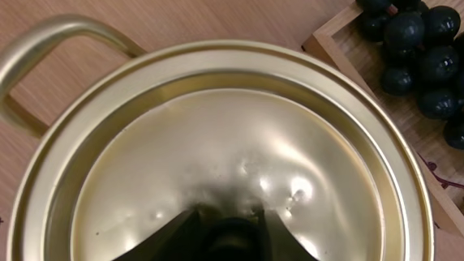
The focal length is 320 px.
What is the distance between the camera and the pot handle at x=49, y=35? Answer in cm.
Around 10.2 centimeters.

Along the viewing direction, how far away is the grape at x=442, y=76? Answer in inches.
About 6.6 inches.

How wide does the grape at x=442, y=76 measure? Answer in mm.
It measures about 19 millimeters.

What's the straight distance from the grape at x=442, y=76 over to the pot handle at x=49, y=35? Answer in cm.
~17.9 centimeters

